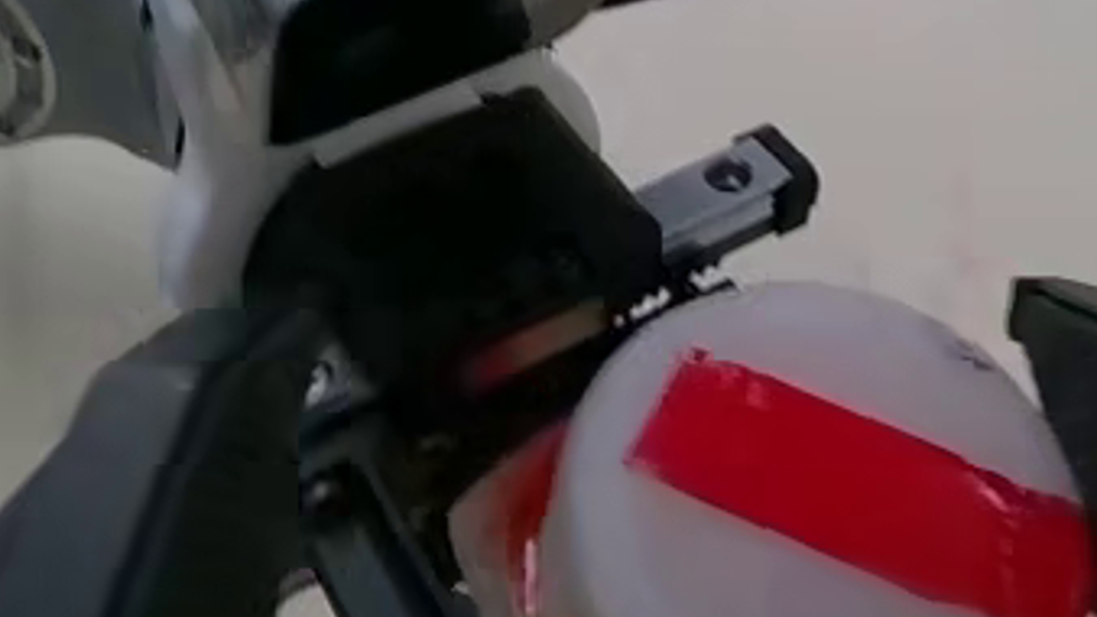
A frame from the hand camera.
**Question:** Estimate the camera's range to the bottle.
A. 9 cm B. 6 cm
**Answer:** A. 9 cm

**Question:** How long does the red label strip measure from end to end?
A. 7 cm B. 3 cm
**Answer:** B. 3 cm

